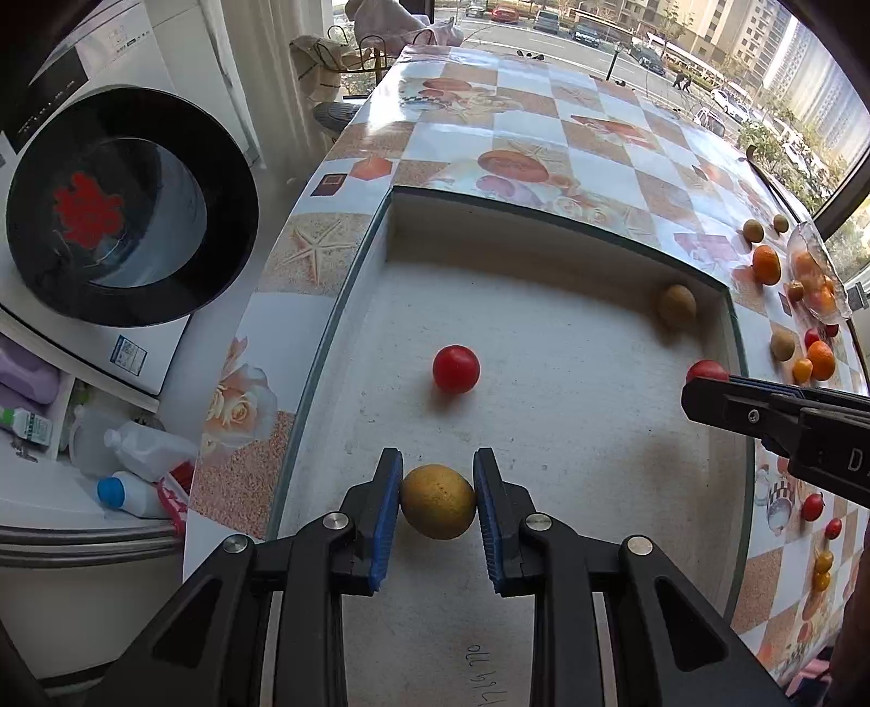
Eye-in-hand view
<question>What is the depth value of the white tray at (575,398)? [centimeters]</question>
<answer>15 cm</answer>
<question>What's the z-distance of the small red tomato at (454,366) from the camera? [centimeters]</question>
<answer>14 cm</answer>
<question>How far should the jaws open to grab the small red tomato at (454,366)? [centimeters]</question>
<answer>2 cm</answer>
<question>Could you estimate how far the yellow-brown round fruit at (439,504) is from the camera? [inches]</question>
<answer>4 in</answer>
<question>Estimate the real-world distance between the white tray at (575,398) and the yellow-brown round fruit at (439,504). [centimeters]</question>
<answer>8 cm</answer>
